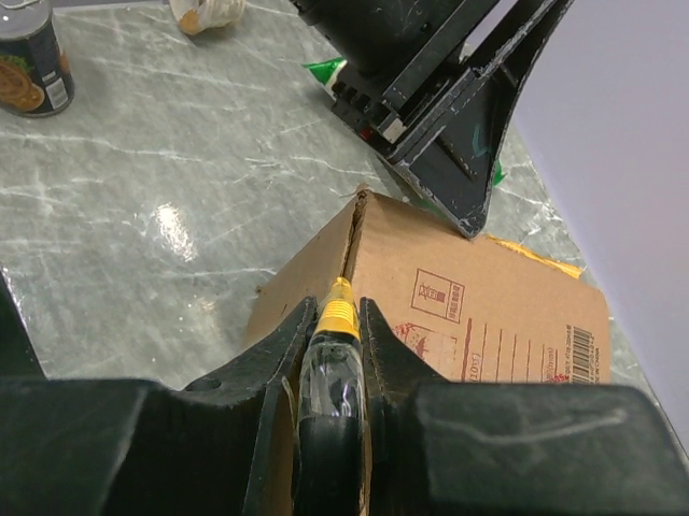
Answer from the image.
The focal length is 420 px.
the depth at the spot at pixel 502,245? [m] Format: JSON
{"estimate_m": 0.252}
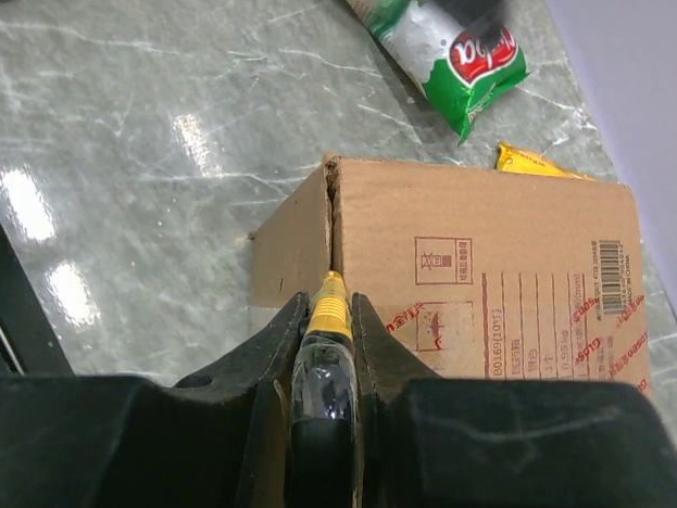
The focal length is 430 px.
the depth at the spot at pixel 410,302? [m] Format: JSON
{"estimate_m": 0.188}
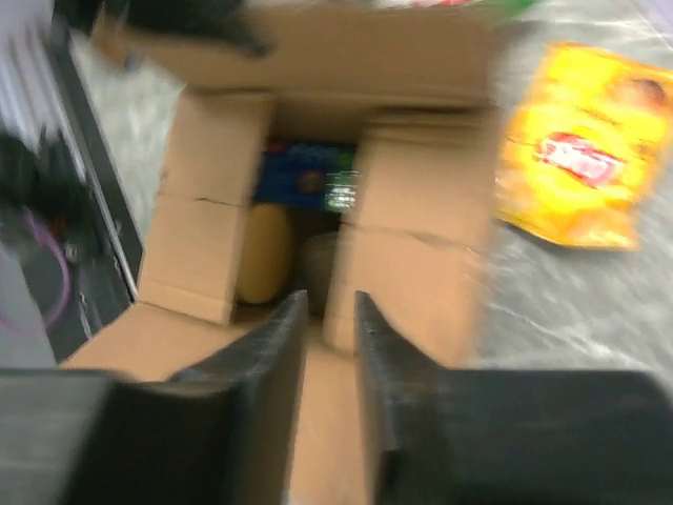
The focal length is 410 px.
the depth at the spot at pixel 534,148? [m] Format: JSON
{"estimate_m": 0.458}
